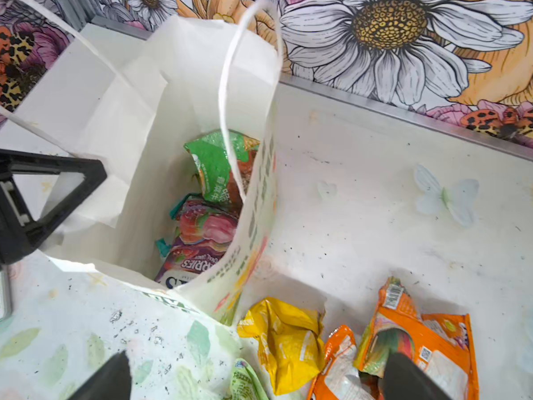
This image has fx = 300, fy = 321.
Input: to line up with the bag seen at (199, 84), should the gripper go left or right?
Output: left
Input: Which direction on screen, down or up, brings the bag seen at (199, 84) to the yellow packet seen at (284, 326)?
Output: down
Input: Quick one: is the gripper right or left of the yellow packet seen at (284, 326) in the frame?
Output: left
